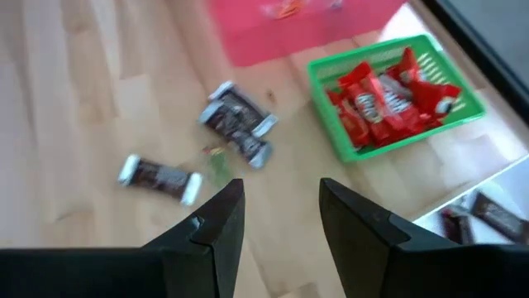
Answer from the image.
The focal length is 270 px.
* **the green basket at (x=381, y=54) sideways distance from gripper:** right: 120mm
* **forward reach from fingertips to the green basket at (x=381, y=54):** 219mm
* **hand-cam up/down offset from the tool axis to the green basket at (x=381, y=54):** up: 48mm
